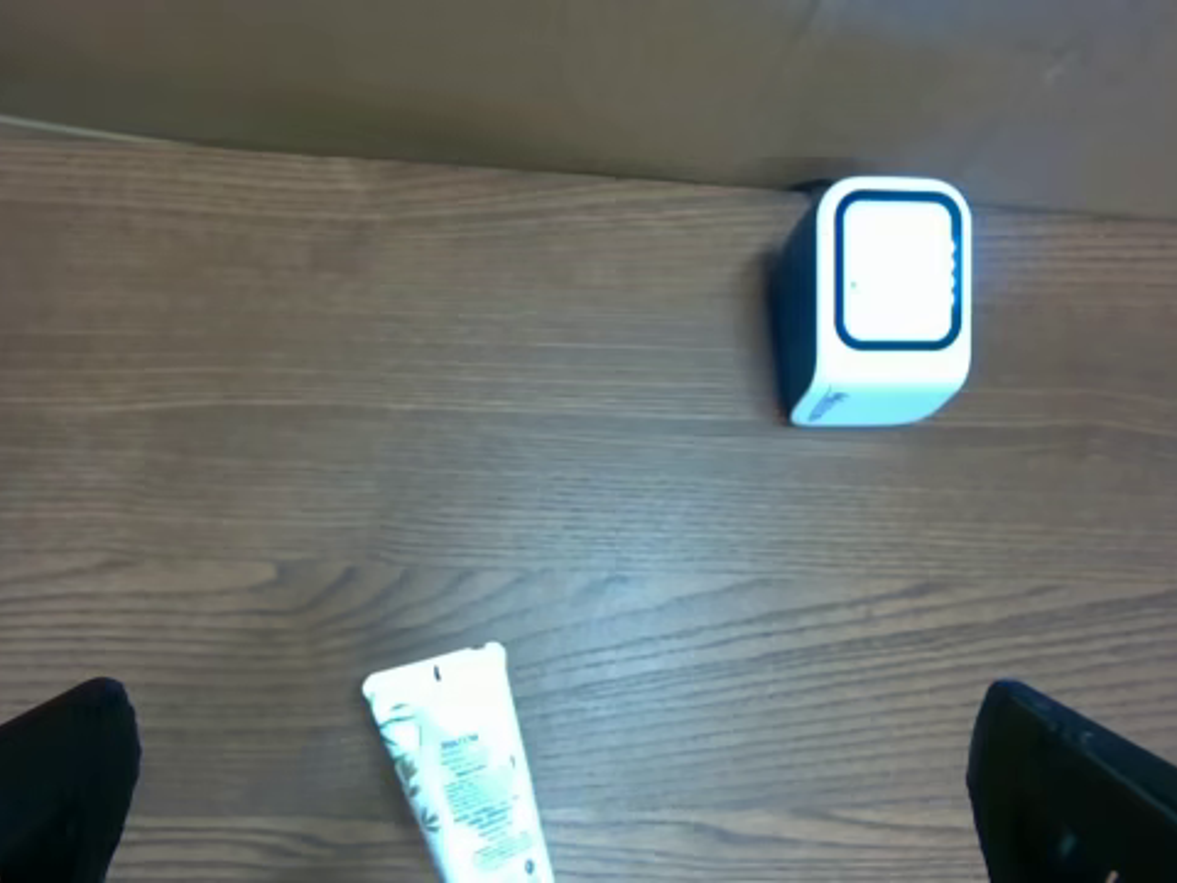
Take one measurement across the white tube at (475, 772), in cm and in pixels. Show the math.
Actual size ≈ 6.1 cm
Edge pixels: (402, 788), (527, 761)
Size in the image = sqrt((527 - 402)^2 + (788 - 761)^2) = 128 px
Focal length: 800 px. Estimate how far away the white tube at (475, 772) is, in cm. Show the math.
Distance from the camera = focal length * actual size / size in the image = 800 * 6.1 / 128 = 38.1 cm
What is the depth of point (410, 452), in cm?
44.5
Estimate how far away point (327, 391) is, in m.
0.450
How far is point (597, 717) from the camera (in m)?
0.414
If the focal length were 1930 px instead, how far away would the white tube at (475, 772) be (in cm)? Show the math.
Distance from the camera = focal length * actual size / size in the image = 1930 * 6.1 / 128 = 92.0 cm
